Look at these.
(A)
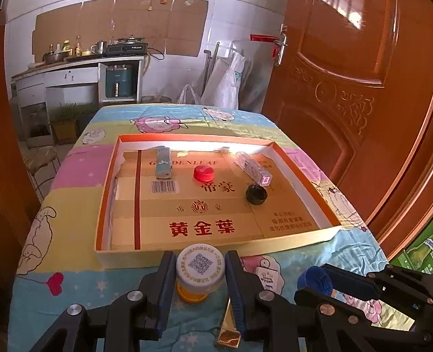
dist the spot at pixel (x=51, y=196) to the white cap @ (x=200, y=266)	24.2 centimetres.
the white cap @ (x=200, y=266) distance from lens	10.8 centimetres.
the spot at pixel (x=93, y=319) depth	5.5 centimetres.
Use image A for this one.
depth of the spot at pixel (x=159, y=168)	28.1 centimetres.
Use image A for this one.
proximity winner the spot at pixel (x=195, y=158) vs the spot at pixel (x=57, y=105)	The spot at pixel (x=195, y=158).
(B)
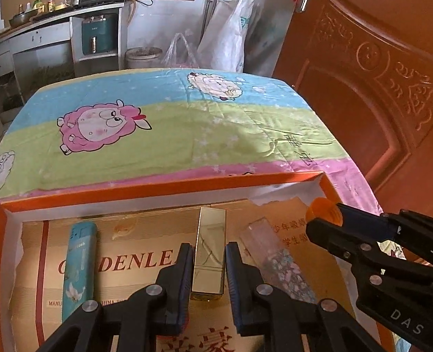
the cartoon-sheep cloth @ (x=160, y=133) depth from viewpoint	23.1 centimetres.
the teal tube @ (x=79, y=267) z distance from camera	10.9 centimetres.
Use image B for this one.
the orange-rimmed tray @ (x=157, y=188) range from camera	14.8 centimetres.
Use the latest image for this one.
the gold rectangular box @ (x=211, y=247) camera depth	11.8 centimetres.
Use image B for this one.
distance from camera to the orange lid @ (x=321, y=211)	14.4 centimetres.
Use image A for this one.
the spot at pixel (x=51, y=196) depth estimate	21.3 centimetres.
